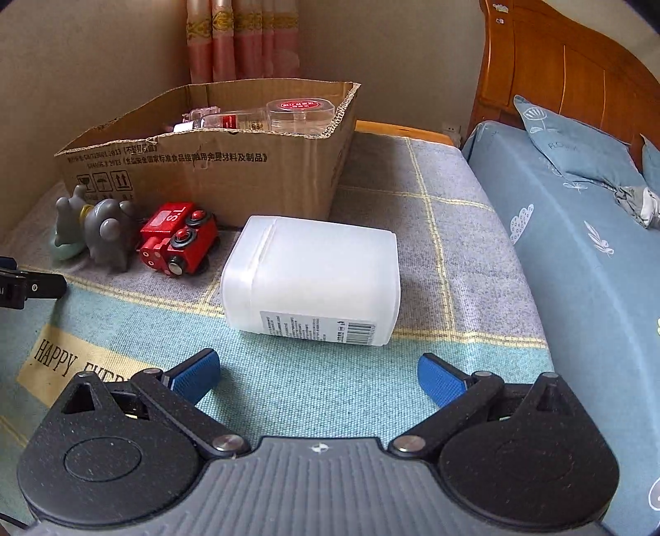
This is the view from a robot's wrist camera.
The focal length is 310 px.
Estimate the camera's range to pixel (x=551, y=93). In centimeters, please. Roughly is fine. 77 cm
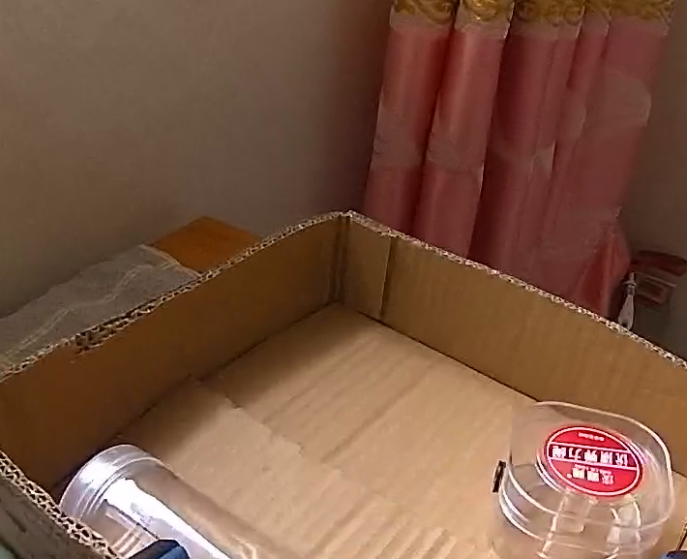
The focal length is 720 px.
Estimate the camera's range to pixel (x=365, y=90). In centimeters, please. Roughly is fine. 73 cm
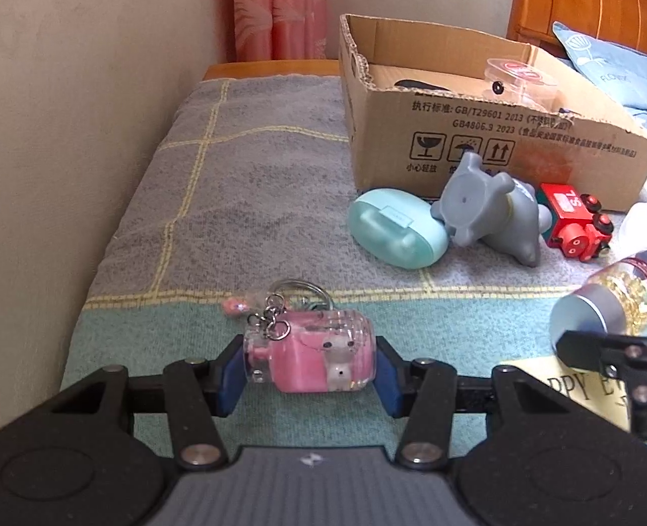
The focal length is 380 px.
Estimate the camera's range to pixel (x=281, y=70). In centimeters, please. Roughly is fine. 40 cm
